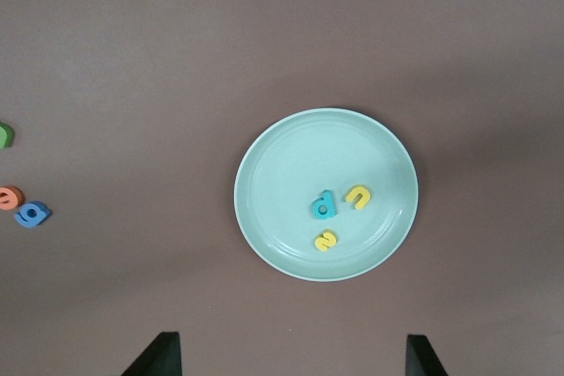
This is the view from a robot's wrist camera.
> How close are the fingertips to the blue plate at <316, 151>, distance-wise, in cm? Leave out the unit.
27.9
